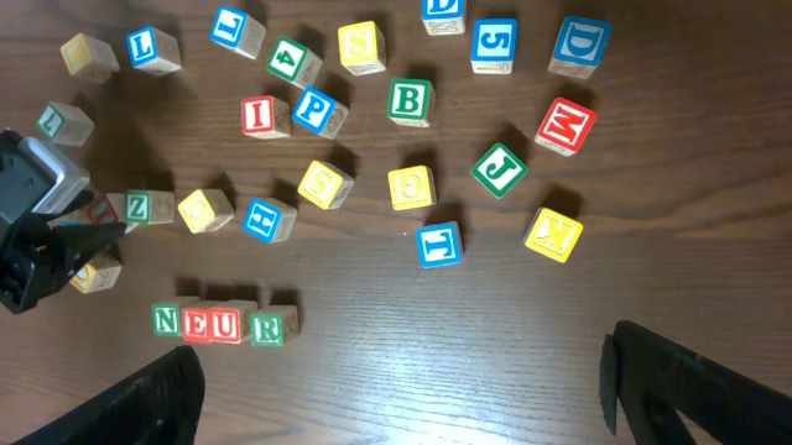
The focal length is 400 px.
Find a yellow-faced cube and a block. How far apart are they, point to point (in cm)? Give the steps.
Yellow-faced cube: pixel (411, 181), depth ≈ 30.4 cm
Block: pixel (571, 119), depth ≈ 27.4 cm
Difference in the image plane ≈ 11.5 cm
Depth difference = 30.4 - 27.4 = 3.0 cm
Total distance = sqrt(difference in the image plane^2 + depth difference^2) = sqrt(11.5^2 + 3.0^2) = 11.9 cm
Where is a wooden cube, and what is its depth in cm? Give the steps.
Location: (89, 56)
Opposite edges: (70, 73), (108, 44)
Size in pixels = sqrt((108 - 70)^2 + (73 - 44)^2) = 48 px
Physical size ≈ 4.6 cm
Distance = focal length * physical size / size in pixels = 400 * 4.6 / 48 = 38.3 cm
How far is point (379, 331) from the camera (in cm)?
34.9
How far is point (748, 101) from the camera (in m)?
0.273
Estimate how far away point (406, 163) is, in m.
0.335
